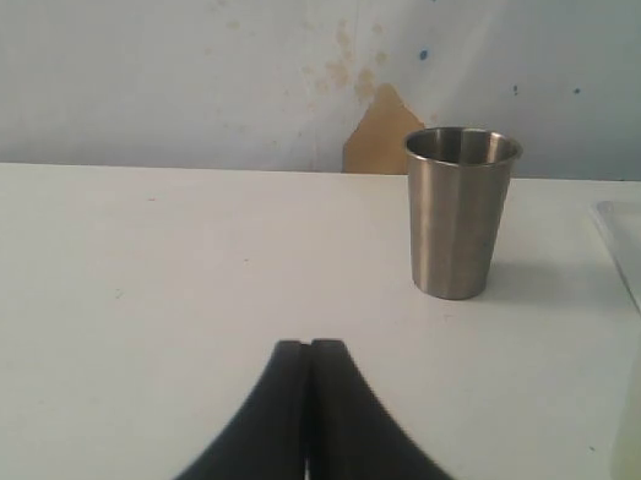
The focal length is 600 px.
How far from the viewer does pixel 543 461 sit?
34.7cm

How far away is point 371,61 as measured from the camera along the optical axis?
69.3 cm

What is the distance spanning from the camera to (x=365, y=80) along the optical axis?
27.71 inches

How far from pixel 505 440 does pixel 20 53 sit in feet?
2.19

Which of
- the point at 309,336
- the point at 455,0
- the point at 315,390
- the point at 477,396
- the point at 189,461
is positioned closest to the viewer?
the point at 315,390

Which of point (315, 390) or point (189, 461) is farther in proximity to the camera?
point (189, 461)

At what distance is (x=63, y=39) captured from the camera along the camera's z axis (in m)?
0.69

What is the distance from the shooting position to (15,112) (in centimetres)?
73.9

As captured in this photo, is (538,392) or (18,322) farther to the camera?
(18,322)

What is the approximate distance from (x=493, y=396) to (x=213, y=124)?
484mm

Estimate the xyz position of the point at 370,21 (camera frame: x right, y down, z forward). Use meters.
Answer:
(0.056, -0.246, 0.672)

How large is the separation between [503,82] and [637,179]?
20.9 cm

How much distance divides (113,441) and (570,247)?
1.378ft

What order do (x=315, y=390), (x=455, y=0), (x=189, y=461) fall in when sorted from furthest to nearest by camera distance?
(x=455, y=0) > (x=189, y=461) > (x=315, y=390)

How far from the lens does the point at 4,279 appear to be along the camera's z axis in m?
0.50

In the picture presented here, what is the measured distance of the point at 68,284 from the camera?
0.49 meters

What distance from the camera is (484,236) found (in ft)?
1.52

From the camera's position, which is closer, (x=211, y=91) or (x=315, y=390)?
(x=315, y=390)

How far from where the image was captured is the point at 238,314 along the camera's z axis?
460mm

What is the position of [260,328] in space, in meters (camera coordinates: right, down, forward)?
(-0.044, 0.065, 0.444)

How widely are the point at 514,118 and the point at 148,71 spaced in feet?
1.43

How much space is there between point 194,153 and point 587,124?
0.47 m

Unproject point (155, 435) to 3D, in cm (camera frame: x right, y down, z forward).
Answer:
(-9.6, 11.3, 35.5)
